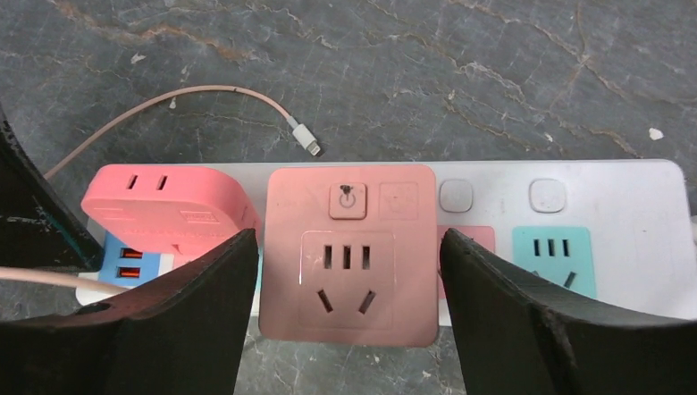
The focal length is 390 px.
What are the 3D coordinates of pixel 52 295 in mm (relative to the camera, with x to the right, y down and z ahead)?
(-183, 60, 239)

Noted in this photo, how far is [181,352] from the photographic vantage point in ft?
0.276

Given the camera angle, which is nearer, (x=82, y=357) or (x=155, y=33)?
(x=82, y=357)

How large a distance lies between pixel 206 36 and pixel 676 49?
287 mm

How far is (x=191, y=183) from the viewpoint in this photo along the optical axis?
14.8 cm

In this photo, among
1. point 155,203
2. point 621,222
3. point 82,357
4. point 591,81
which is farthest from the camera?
point 591,81

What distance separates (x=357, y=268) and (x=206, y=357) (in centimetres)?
5.0

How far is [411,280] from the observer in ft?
0.401

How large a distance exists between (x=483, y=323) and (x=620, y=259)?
0.109m

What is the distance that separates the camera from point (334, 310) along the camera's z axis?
4.84 inches

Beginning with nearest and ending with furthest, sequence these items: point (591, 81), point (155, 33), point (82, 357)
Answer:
point (82, 357), point (591, 81), point (155, 33)

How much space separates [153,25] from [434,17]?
194 mm

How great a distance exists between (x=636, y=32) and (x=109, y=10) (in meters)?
0.348

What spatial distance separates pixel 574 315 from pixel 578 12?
22.9cm

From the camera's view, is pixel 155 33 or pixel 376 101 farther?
pixel 155 33

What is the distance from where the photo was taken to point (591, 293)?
0.167 metres

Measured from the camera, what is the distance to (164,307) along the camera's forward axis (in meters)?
0.077

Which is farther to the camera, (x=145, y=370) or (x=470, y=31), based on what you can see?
(x=470, y=31)

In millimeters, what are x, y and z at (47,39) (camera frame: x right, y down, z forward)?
(-220, -115, 281)

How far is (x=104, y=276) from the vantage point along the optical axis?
0.667 feet

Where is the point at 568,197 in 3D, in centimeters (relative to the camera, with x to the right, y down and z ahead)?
(10.2, 0.0, 17.7)

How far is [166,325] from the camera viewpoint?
0.254 ft

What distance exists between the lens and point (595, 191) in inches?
6.93
